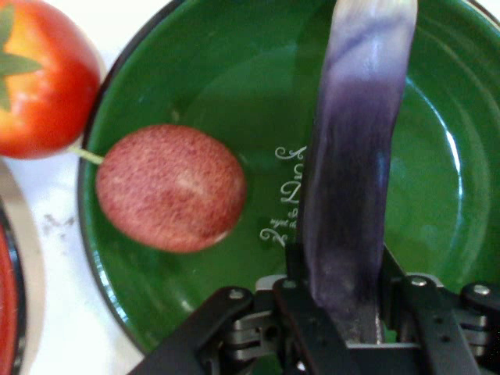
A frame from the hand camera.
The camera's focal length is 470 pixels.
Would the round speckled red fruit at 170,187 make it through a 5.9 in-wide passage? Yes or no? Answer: yes
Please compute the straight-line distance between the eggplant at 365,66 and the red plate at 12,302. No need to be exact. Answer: 8 in
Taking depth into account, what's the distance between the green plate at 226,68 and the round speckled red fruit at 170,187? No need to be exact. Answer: 3 in
